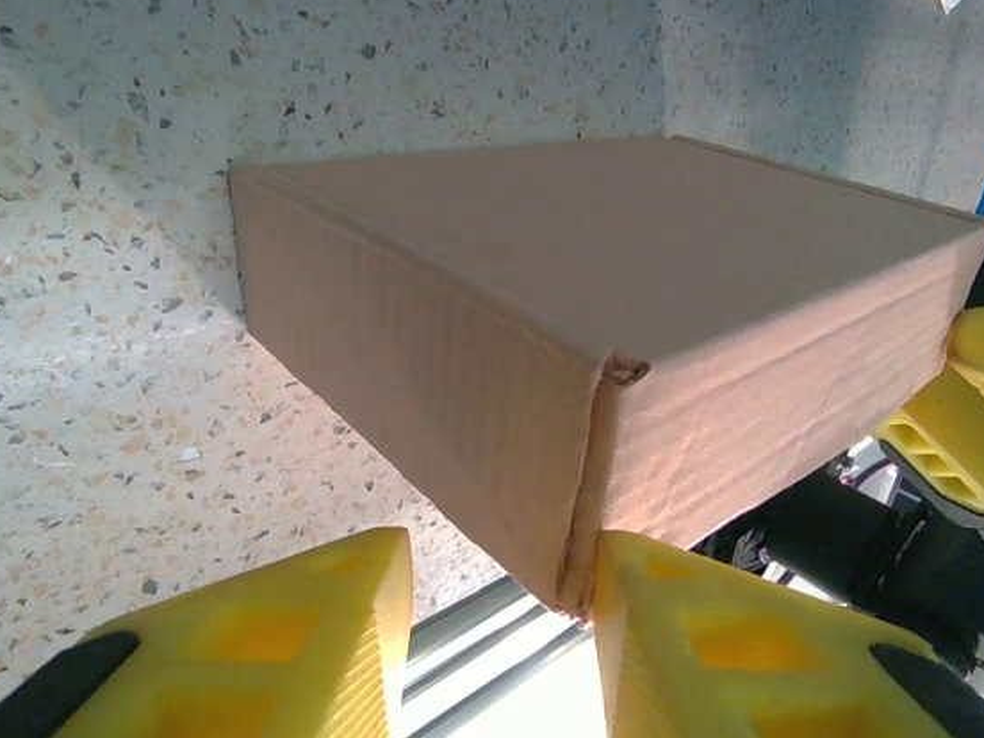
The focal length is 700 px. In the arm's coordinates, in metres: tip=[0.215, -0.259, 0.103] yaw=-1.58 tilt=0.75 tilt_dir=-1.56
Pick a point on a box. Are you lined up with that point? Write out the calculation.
Box: at (587, 336)
Going straight down, the gripper lands at: (218, 328)
Offset right in the image ≈ 0.015 m
Offset up in the image ≈ 0.031 m
Image right, in the arm's axes = (cos(yaw), sin(yaw)) = (cos(-1.58), sin(-1.58)) = (-0.009, -1.000)
Image up, in the arm's axes = (-sin(yaw), cos(yaw)) = (1.000, -0.009)
Move = offset right * image right + offset up * image up = 0.015 * (-0.009, -1.000) + 0.031 * (1.000, -0.009) = (0.031, -0.015) m
New position = tip + move = (0.215, -0.259) + (0.031, -0.015) = (0.246, -0.274) m
Length of the move = sqrt(0.031^2 + (-0.015)^2) = 0.034 m
Lined up (within 0.02 m)? 0.034 >= 0.02, so no
